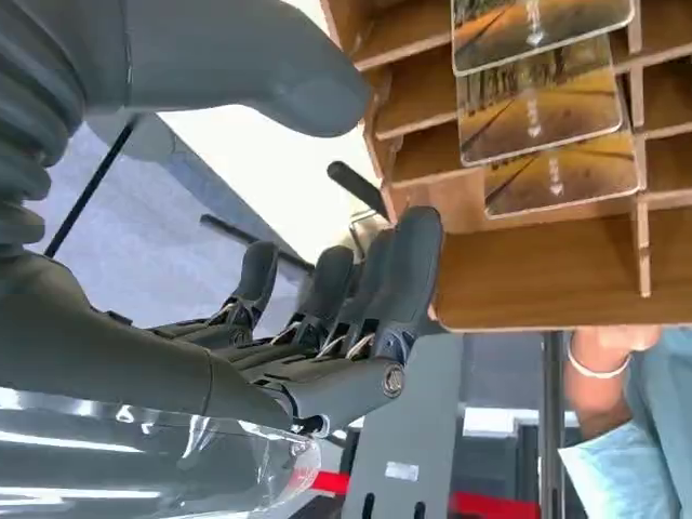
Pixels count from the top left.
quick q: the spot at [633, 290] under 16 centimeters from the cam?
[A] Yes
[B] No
B

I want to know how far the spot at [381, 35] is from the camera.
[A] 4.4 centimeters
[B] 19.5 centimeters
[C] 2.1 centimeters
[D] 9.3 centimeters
B

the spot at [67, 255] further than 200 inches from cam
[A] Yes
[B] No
B

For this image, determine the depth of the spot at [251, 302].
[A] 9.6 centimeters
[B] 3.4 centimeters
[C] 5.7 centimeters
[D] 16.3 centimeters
D

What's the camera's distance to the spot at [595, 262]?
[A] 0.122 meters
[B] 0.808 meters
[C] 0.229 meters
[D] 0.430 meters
C

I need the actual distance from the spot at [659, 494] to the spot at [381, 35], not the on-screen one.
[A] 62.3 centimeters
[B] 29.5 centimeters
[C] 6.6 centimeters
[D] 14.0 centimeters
A

